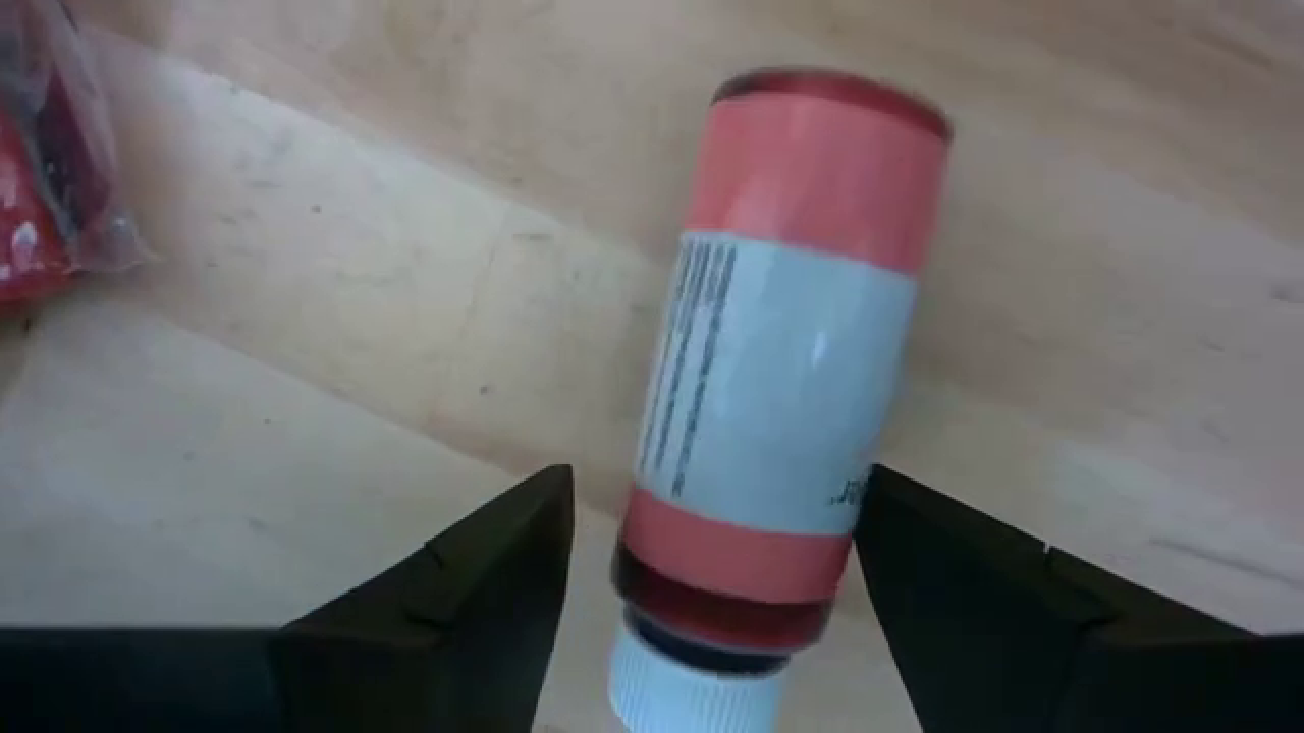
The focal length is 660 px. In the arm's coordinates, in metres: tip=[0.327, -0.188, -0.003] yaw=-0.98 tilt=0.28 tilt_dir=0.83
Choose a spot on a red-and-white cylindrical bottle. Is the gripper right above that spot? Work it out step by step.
Red-and-white cylindrical bottle: at (785, 387)
Spot straight below the gripper: (719, 487)
Error right in the picture ≈ 0.008 m
Error up in the picture ≈ 0.019 m
Picture right, in the arm's axes = (cos(yaw), sin(yaw)) = (cos(-0.98), sin(-0.98)) = (0.557, -0.830)
Picture up, in the arm's axes = (-sin(yaw), cos(yaw)) = (0.830, 0.557)
Move = error right × picture right + error up × picture up = 0.008 × (0.557, -0.830) + 0.019 × (0.830, 0.557) = (0.020, 0.004) m
New position = tip + move = (0.327, -0.188) + (0.020, 0.004) = (0.347, -0.184) m
Length of the move = √(0.020² + 0.004²) = 0.02040 m
Lined up (within 0.02 m)? 0.02040 ≥ 0.02, so no
